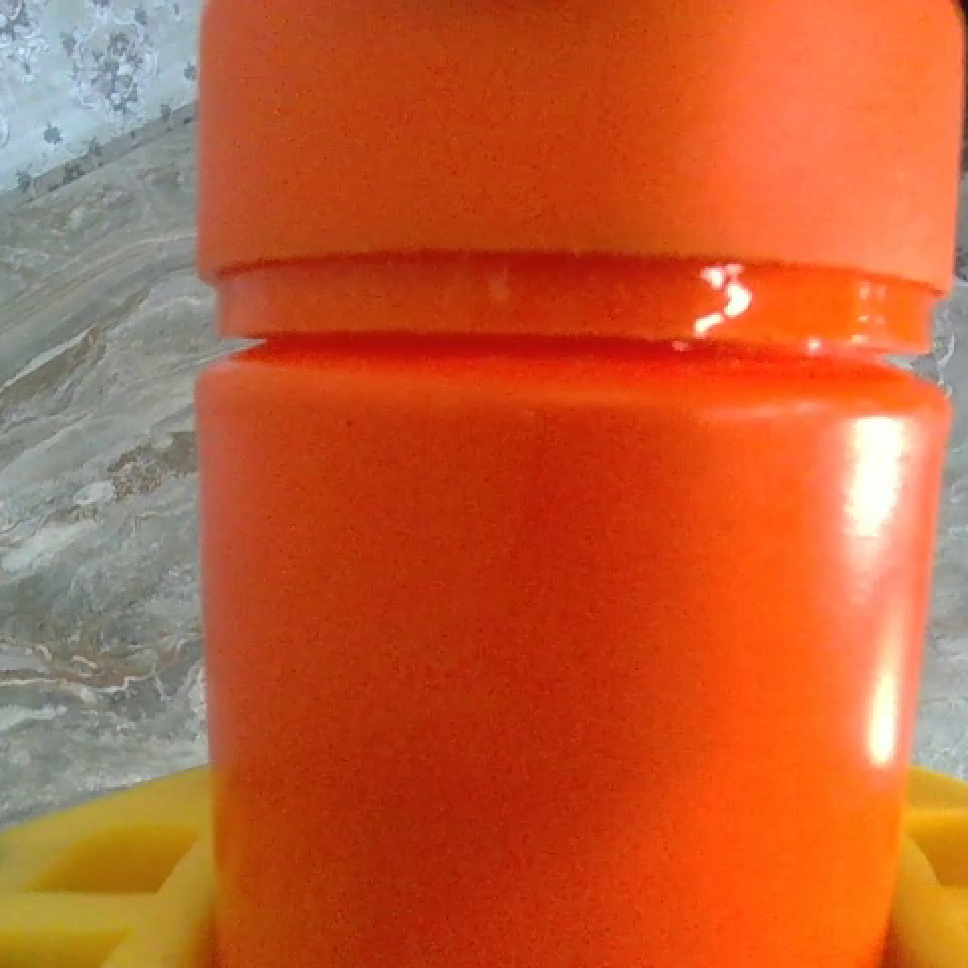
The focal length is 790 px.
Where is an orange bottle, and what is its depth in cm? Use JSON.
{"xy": [569, 458], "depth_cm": 4.6}
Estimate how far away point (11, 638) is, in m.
0.31
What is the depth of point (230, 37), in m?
0.05
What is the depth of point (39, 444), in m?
0.37
